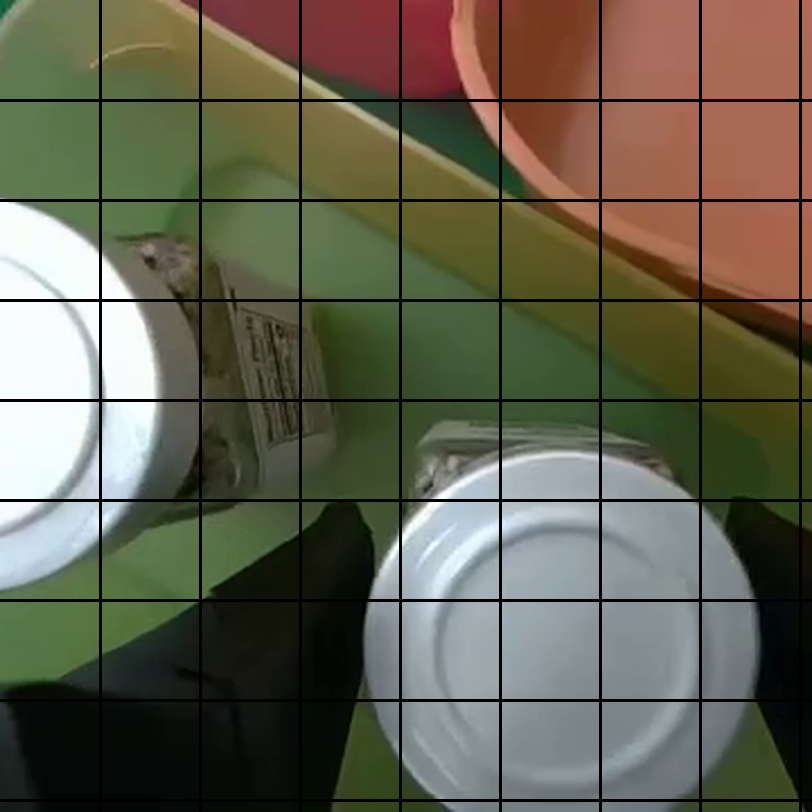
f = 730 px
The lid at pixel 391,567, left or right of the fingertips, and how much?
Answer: Left: 1.9 cm
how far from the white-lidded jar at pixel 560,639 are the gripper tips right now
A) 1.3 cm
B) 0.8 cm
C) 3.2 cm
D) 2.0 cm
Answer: C
